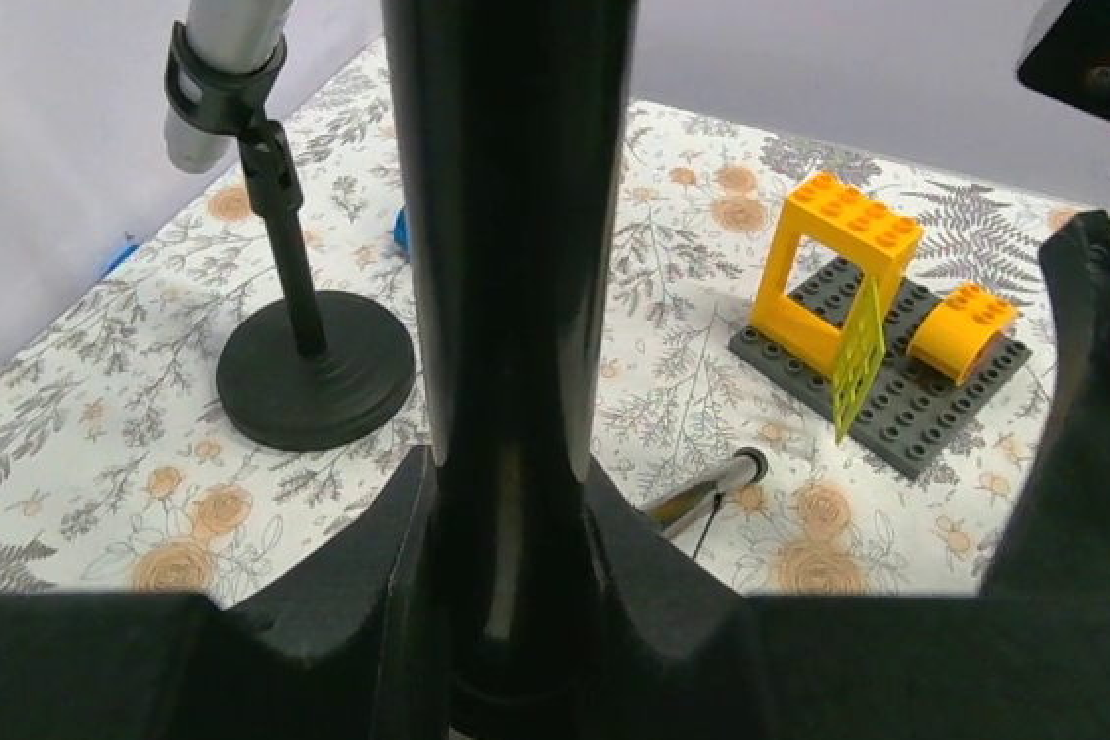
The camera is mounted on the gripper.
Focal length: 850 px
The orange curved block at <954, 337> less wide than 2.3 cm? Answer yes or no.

No

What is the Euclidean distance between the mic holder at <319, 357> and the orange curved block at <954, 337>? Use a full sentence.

Between the mic holder at <319, 357> and the orange curved block at <954, 337>, the distance is 34.9 cm.

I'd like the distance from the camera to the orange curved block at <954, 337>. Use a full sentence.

The depth at the orange curved block at <954, 337> is 45.8 cm.

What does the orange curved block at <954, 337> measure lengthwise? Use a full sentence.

The true length of the orange curved block at <954, 337>, not its pixel size, is 5.2 cm.

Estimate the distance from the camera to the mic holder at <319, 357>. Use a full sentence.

Looking through the camera, the mic holder at <319, 357> is about 48.0 cm away.

